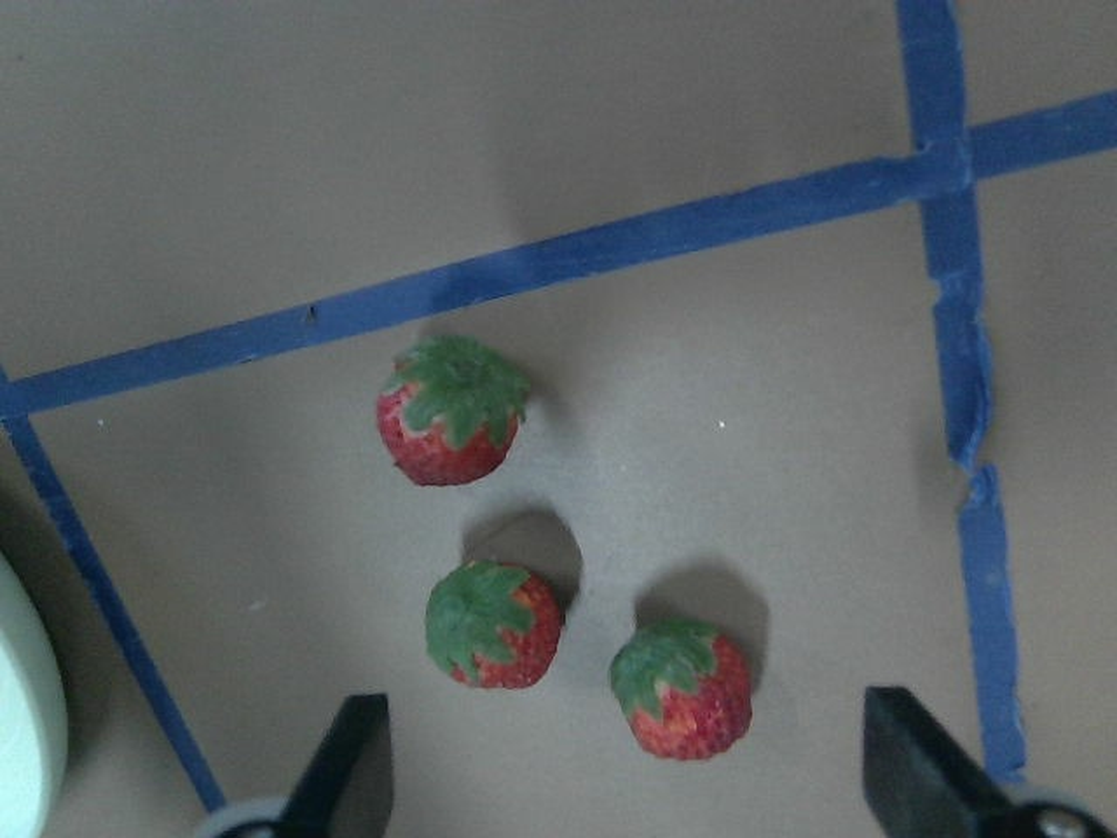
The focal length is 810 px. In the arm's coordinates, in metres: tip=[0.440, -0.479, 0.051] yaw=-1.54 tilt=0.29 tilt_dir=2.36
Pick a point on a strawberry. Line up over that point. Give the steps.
Strawberry: pixel (451, 400)
Where the gripper would land: (641, 631)
Offset right in the image ≈ -0.039 m
Offset up in the image ≈ 0.057 m
Image right, in the arm's axes = (cos(yaw), sin(yaw)) = (cos(-1.54), sin(-1.54)) = (0.031, -1.000)
Image up, in the arm's axes = (-sin(yaw), cos(yaw)) = (1.000, 0.031)
Move = offset right × image right + offset up × image up = -0.039 × (0.031, -1.000) + 0.057 × (1.000, 0.031) = (0.056, 0.041) m
Target = tip + move = (0.440, -0.479) + (0.056, 0.041) = (0.496, -0.438) m
Length of the move = √(0.056² + 0.041²) = 0.069 m
Lined up already (within 0.02 m)? 0.069 ≥ 0.02, so no
